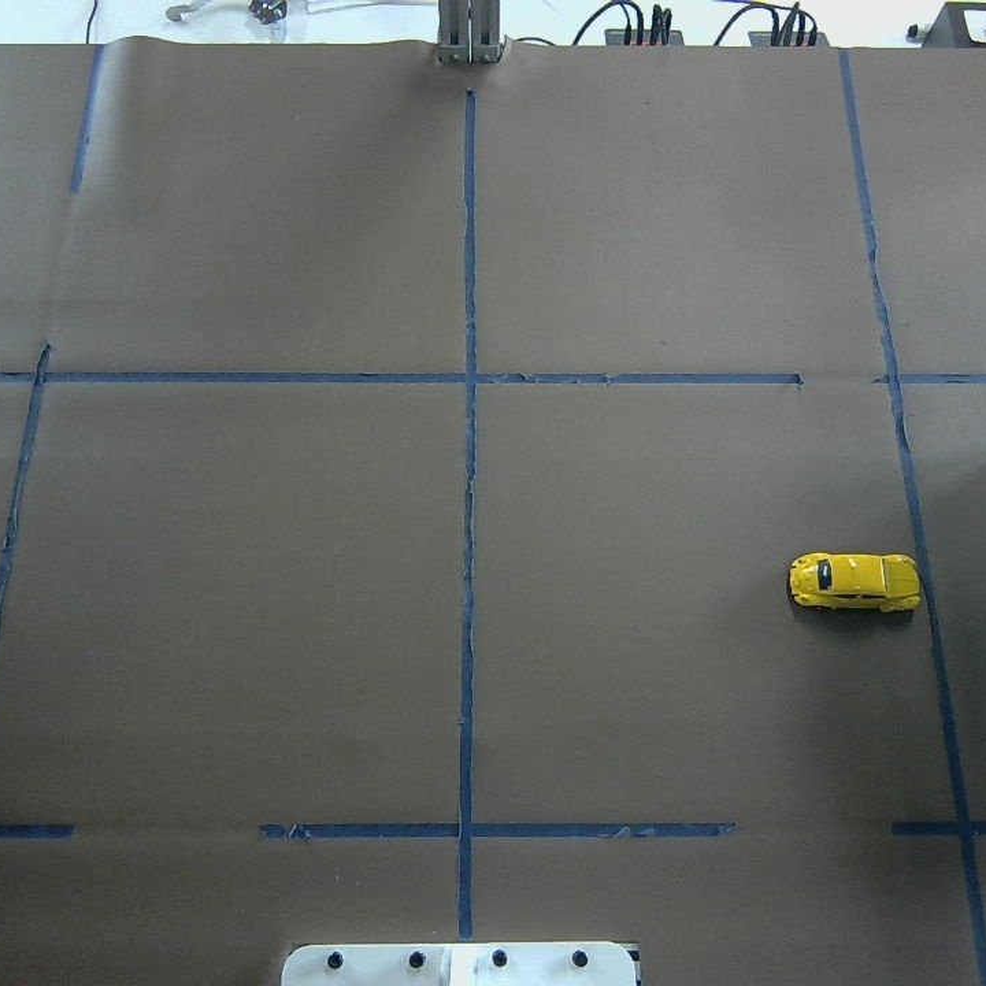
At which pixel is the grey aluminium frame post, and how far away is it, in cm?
(469, 32), 99.1 cm
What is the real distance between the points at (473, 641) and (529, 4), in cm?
83.8
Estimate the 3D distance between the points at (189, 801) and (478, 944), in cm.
25.3
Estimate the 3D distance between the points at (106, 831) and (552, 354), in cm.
55.8
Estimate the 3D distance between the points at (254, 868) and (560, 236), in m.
0.640
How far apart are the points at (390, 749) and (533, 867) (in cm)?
14.5
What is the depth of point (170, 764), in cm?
77.1
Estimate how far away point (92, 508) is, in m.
0.852
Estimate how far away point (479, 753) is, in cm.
77.6
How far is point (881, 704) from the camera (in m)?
0.794
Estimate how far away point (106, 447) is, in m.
0.868
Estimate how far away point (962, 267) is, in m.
0.942
